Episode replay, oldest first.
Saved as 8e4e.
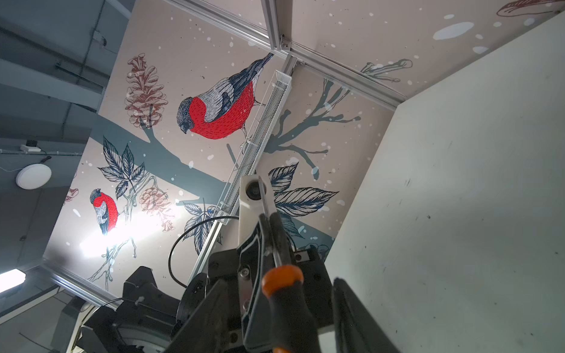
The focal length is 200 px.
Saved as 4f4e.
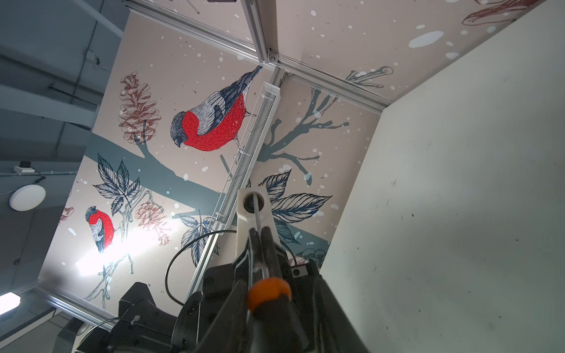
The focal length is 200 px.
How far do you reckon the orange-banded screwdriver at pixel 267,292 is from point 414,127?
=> roughly 43.0 centimeters
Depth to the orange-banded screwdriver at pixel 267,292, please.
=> Looks like 9.0 centimeters.
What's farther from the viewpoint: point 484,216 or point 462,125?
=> Point 462,125, I'd say.
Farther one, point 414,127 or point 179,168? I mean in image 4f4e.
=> My answer is point 179,168.
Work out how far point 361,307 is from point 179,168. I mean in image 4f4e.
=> It comes to 68.0 centimeters.
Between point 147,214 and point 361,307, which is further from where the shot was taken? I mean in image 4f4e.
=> That would be point 147,214.
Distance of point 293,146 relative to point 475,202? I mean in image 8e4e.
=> Around 50.6 centimeters, point to point.
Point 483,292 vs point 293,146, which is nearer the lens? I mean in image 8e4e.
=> It's point 483,292.
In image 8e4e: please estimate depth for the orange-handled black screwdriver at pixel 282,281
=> I'd estimate 9.7 centimeters.
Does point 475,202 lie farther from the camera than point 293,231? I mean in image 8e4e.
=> No
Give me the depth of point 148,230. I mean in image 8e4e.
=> Looks like 75.0 centimeters.
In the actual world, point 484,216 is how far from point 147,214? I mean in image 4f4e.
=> Around 88.9 centimeters.
